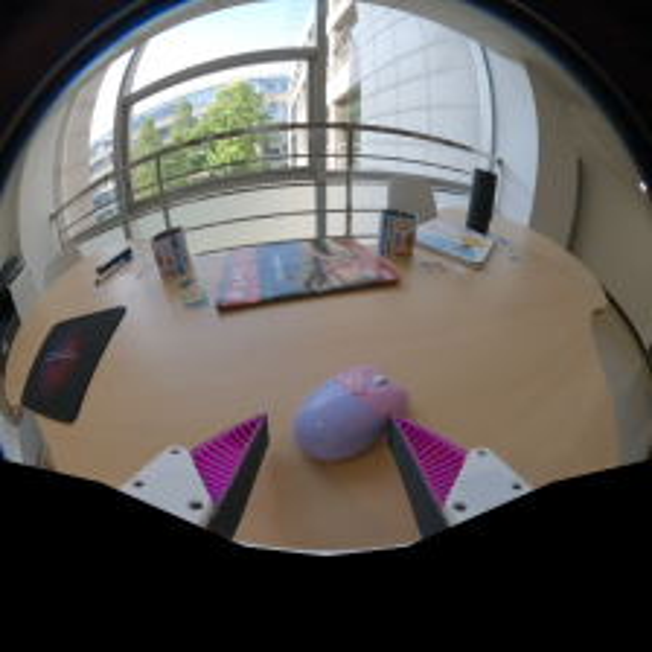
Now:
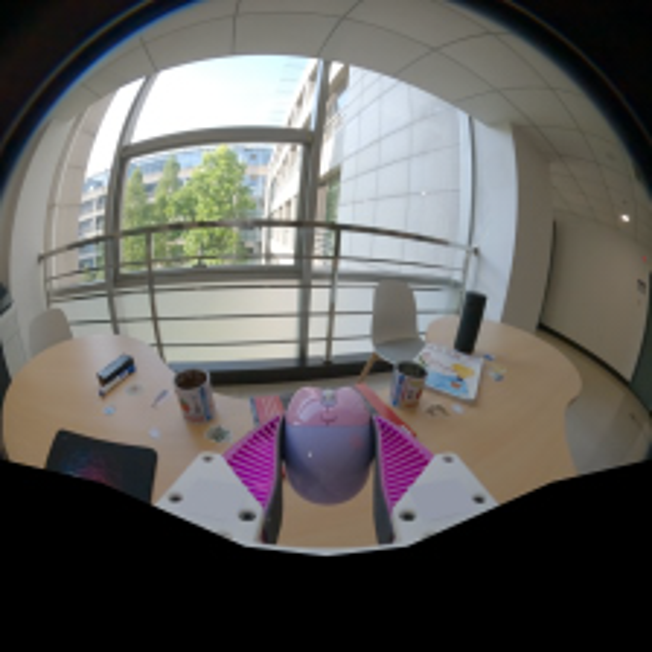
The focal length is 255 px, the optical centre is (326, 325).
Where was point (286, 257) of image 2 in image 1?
[299, 158]
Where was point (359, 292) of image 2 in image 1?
[376, 189]
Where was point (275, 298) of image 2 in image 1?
[289, 197]
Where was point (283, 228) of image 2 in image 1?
[293, 131]
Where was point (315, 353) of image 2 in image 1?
hidden
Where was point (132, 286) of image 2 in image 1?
[146, 209]
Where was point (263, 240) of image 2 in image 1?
[273, 144]
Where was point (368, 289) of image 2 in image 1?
[384, 186]
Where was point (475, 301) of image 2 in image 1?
[485, 177]
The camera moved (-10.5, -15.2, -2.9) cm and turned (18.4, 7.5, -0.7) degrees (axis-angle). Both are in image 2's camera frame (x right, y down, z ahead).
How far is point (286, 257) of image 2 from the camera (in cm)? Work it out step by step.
Match in image 1: (299, 158)
Lens distortion: too large to triangulate
Depth ≈ 171.6 cm
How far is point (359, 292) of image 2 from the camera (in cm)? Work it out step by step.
Match in image 1: (376, 189)
Lens distortion: too large to triangulate
Depth ≈ 193.0 cm
